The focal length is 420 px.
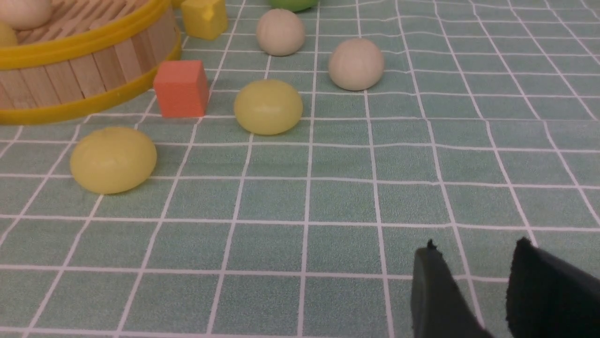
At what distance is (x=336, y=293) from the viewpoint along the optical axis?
0.799 feet

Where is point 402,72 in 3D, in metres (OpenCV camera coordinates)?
(0.091, -0.101, 0.416)

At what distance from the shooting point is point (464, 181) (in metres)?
0.306

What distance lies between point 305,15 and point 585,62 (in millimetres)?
303

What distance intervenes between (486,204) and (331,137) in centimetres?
12.7

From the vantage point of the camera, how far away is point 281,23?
0.426 metres

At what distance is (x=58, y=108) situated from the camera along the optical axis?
0.359 m

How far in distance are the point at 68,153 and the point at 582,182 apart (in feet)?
1.263

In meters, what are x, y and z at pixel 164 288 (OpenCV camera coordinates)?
(-0.084, 0.065, 0.248)

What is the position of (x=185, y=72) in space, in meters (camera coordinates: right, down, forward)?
(-0.103, -0.087, 0.354)

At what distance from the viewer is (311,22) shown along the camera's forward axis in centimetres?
49.7

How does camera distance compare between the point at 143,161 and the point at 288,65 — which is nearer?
the point at 143,161

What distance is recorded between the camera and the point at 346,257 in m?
0.262

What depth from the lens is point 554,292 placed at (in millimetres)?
92

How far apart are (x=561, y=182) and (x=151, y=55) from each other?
1.166ft

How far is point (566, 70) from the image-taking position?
1.352 ft

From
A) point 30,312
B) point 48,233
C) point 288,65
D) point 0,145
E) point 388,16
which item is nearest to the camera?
point 30,312

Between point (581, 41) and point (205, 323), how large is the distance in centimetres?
46.8

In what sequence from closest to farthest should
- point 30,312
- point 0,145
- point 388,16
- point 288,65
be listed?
point 30,312 → point 0,145 → point 288,65 → point 388,16

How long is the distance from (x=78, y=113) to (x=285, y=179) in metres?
0.198

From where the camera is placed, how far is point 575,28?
0.476 meters

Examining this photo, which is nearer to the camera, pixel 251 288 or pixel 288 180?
pixel 251 288

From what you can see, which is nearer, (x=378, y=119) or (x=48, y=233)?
(x=48, y=233)
